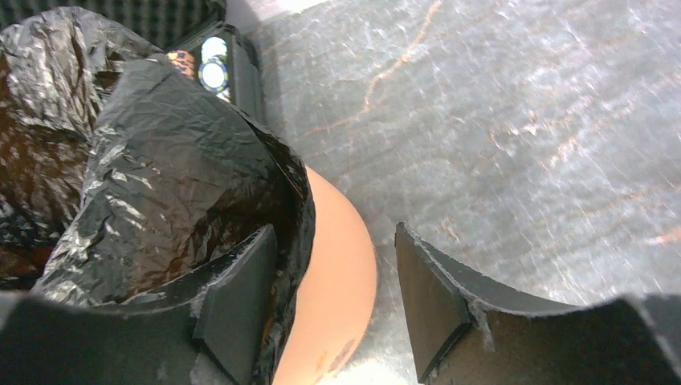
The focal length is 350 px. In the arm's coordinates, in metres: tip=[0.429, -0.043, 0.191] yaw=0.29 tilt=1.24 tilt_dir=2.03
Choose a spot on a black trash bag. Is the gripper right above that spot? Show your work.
Black trash bag: at (67, 50)
Going straight down, the gripper lands at: (426, 269)
Gap right in the picture ≈ -0.117 m
Gap up in the picture ≈ 0.090 m
Picture right, in the arm's axes = (cos(yaw), sin(yaw)) = (cos(0.29), sin(0.29)) = (0.958, 0.286)
Picture up, in the arm's axes = (-sin(yaw), cos(yaw)) = (-0.286, 0.958)
Move = gap right · picture right + gap up · picture up = -0.117 · (0.958, 0.286) + 0.090 · (-0.286, 0.958) = (-0.138, 0.053) m
New position = tip + move = (0.429, -0.043) + (-0.138, 0.053) = (0.291, 0.010) m
Distance to move = √((-0.138)² + 0.053²) = 0.148 m
Lined up (within 0.02 m)? 0.148 ≥ 0.02, so no
